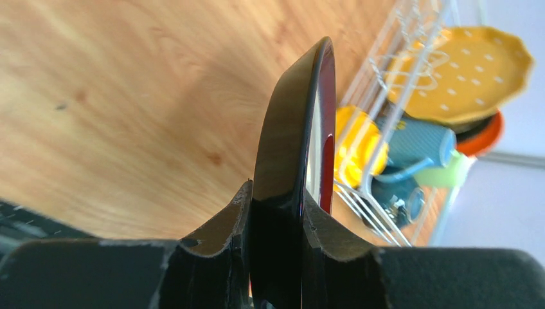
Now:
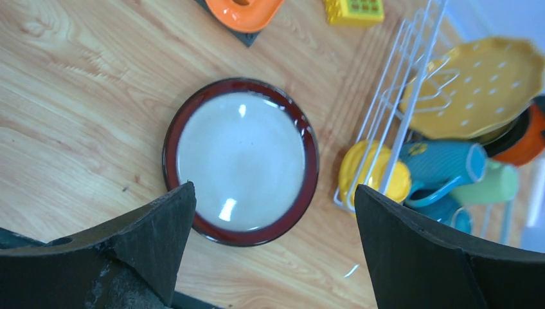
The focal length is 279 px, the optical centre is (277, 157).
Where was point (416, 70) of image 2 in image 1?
[405, 43]
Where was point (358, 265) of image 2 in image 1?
hidden
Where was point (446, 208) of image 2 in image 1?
[406, 187]
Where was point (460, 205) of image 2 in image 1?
[418, 185]
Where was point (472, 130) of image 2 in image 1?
[449, 116]
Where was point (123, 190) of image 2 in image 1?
[57, 108]
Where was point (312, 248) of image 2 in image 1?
hidden
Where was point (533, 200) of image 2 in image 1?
[453, 187]
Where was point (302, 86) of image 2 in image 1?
[299, 28]
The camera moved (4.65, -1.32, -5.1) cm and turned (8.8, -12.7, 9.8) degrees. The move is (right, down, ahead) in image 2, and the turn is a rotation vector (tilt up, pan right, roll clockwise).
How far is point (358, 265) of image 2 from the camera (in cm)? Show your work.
Match in image 1: hidden, so can't triangulate
Depth by eye ≈ 44.1 cm
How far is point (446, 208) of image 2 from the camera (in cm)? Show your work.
Match in image 1: (406, 187)
Lens distortion: small
Corrected for the turn = (406, 187) rotated by (-8.8, 12.7, -9.8) degrees = (504, 207)
Shift in x = 504 − 446 = 58 px
Pixels from centre = 504 − 277 = 227 px
Depth = (focal length × move right − pixels from centre × move ahead) / shift = (279 × 4.65 − 227 × (-5.1)) / 58 = (1297.35 − (-1157.7)) / 58 = 2455.05 / 58 = 42.3 cm
